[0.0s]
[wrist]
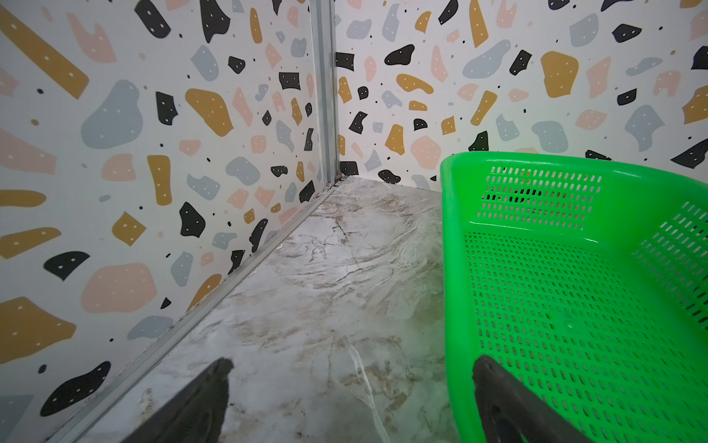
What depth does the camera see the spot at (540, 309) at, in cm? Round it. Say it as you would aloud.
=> Twenty-five centimetres
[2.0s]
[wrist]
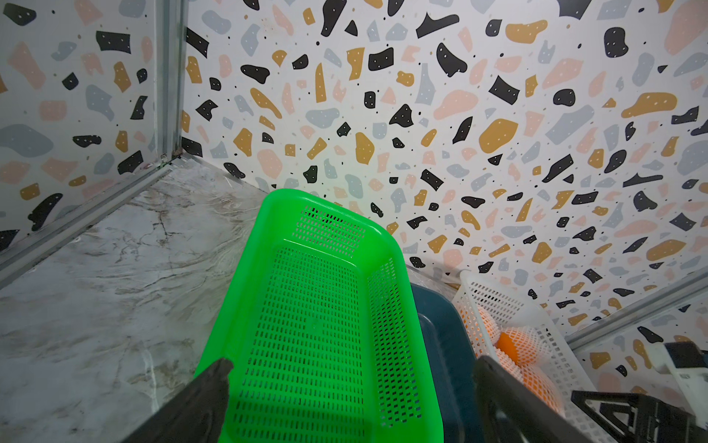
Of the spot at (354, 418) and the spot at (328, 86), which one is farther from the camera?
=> The spot at (328, 86)
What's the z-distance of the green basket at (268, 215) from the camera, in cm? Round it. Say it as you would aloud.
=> Thirty-seven centimetres
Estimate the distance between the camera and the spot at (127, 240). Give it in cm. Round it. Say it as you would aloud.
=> Thirty-five centimetres
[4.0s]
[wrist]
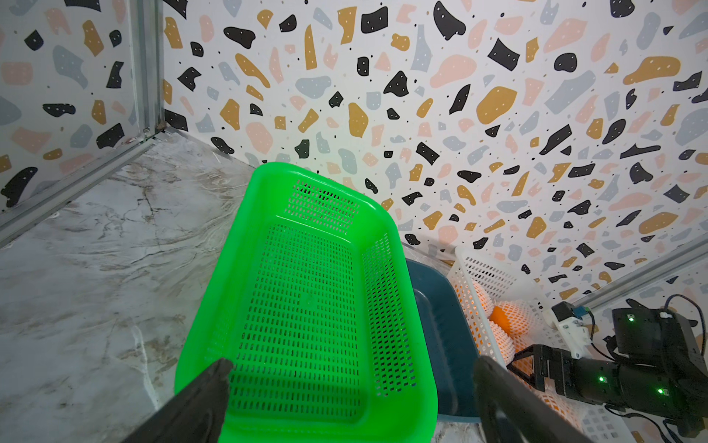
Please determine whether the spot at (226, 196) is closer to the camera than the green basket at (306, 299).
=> Nope
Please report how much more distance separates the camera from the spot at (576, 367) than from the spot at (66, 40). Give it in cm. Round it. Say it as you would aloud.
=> Six centimetres
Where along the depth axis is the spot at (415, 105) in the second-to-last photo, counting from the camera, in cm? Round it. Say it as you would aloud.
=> Forty-four centimetres
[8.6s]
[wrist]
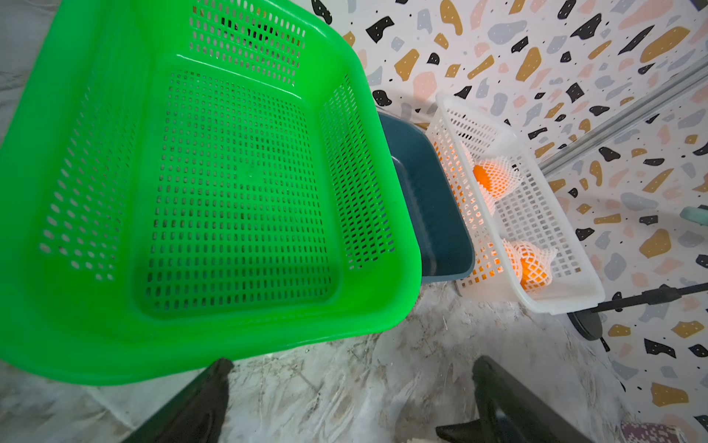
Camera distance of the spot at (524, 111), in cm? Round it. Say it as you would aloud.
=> Fifty-seven centimetres
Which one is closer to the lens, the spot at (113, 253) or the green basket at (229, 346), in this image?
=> The green basket at (229, 346)
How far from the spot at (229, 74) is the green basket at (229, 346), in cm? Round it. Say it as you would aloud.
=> Thirty-three centimetres
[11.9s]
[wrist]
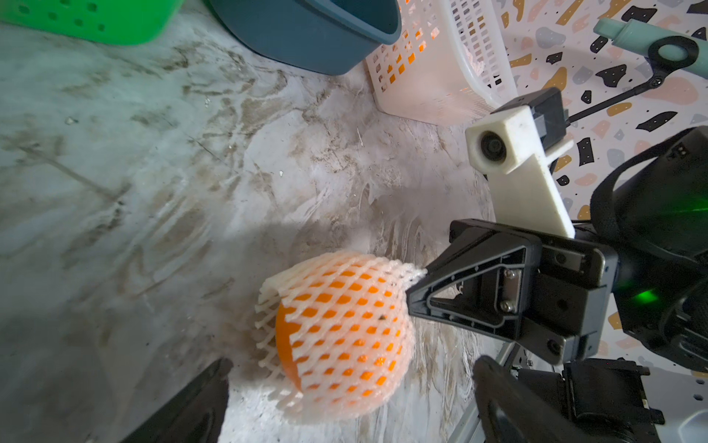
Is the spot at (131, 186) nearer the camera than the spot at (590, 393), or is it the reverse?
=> The spot at (131, 186)
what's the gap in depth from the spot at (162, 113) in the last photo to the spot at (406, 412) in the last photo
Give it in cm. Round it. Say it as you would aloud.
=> Nine centimetres
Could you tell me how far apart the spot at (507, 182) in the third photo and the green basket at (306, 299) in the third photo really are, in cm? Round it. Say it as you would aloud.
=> Forty-seven centimetres
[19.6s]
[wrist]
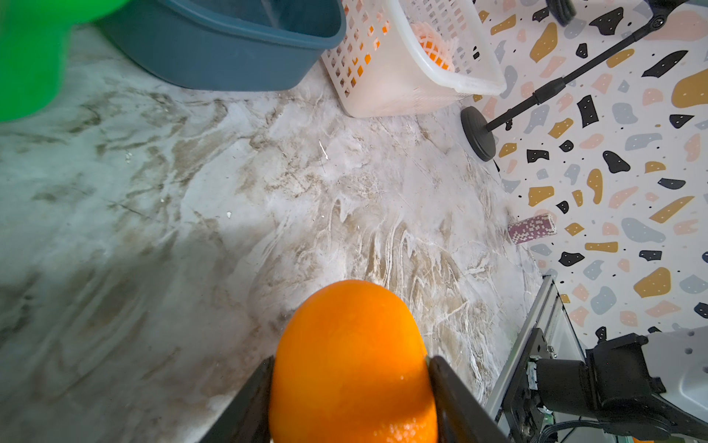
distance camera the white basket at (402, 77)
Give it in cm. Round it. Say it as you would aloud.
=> Twenty centimetres
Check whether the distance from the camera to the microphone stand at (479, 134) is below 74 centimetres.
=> Yep
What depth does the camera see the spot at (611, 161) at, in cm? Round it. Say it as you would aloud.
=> Forty-eight centimetres
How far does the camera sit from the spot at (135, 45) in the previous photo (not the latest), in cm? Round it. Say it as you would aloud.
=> Thirteen centimetres
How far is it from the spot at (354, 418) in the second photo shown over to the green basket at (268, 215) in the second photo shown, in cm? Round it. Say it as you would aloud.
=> Twenty-nine centimetres
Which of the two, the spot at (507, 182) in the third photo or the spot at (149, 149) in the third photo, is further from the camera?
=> The spot at (507, 182) in the third photo
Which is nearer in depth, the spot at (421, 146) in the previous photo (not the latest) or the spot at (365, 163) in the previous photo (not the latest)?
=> The spot at (365, 163) in the previous photo (not the latest)
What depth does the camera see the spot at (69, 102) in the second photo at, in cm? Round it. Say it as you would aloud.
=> Thirty-three centimetres
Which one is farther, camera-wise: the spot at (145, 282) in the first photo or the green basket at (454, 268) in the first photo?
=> The spot at (145, 282) in the first photo
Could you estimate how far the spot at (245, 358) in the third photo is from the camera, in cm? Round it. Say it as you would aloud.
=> Thirty centimetres
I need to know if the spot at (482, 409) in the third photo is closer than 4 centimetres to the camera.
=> Nope
